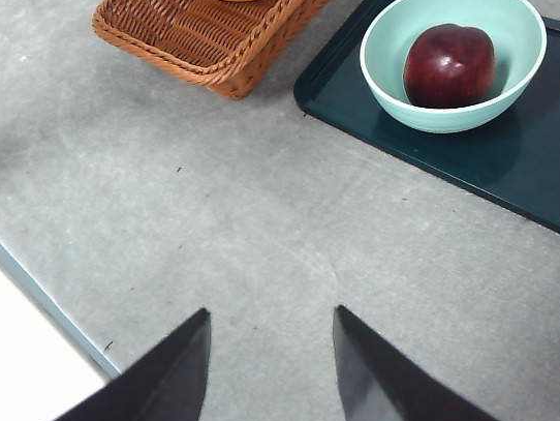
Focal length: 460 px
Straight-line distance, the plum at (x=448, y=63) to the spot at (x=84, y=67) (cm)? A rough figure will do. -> 39
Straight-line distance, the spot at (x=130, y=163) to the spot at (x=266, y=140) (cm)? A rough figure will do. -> 13
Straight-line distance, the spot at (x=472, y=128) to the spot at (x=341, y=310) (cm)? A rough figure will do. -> 29
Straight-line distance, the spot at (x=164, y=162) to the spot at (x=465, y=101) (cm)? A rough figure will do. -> 26
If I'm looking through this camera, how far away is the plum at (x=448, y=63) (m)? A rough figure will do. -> 0.32
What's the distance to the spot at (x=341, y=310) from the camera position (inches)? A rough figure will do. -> 5
